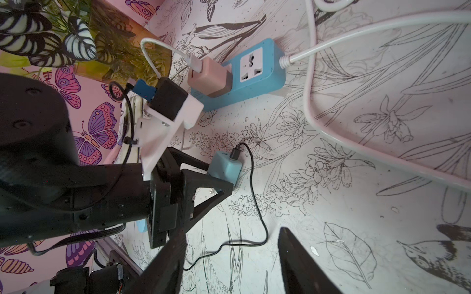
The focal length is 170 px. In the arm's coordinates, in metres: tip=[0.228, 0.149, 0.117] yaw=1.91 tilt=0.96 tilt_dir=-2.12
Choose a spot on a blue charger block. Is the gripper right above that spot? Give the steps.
Blue charger block: at (226, 168)
Where the gripper would land: (302, 214)
Offset right in the image: about -0.083 m
Offset up in the image: about 0.048 m
Image right, in the arm's axes = (cos(yaw), sin(yaw)) = (cos(1.91), sin(1.91)) = (-0.333, 0.943)
Image up, in the arm's axes = (-sin(yaw), cos(yaw)) = (-0.943, -0.333)
Move = offset right * image right + offset up * image up = -0.083 * (-0.333, 0.943) + 0.048 * (-0.943, -0.333) = (-0.018, -0.094) m
Goal = tip + move = (0.228, 0.149) + (-0.018, -0.094) = (0.210, 0.055) m
Distance to move = sqrt((-0.018)^2 + (-0.094)^2) = 0.096 m
Lined up (within 0.02 m)? 0.096 >= 0.02, so no
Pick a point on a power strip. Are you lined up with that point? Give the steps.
Power strip: at (254, 74)
Where the gripper would land: (302, 214)
Offset right in the image: about -0.033 m
Offset up in the image: about 0.154 m
Image right, in the arm's axes = (cos(yaw), sin(yaw)) = (cos(1.91), sin(1.91)) = (-0.333, 0.943)
Image up, in the arm's axes = (-sin(yaw), cos(yaw)) = (-0.943, -0.333)
Move = offset right * image right + offset up * image up = -0.033 * (-0.333, 0.943) + 0.154 * (-0.943, -0.333) = (-0.134, -0.082) m
Goal = tip + move = (0.228, 0.149) + (-0.134, -0.082) = (0.094, 0.067) m
Distance to move = sqrt((-0.134)^2 + (-0.082)^2) = 0.157 m
Lined up (within 0.02 m)? 0.157 >= 0.02, so no
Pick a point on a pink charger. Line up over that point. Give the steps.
Pink charger: at (207, 76)
Where the gripper would land: (302, 214)
Offset right in the image: about -0.070 m
Offset up in the image: about 0.145 m
Image right, in the arm's axes = (cos(yaw), sin(yaw)) = (cos(1.91), sin(1.91)) = (-0.333, 0.943)
Image up, in the arm's axes = (-sin(yaw), cos(yaw)) = (-0.943, -0.333)
Move = offset right * image right + offset up * image up = -0.070 * (-0.333, 0.943) + 0.145 * (-0.943, -0.333) = (-0.113, -0.114) m
Goal = tip + move = (0.228, 0.149) + (-0.113, -0.114) = (0.115, 0.035) m
Distance to move = sqrt((-0.113)^2 + (-0.114)^2) = 0.161 m
Lined up to begin with (within 0.02 m)? 0.161 >= 0.02, so no
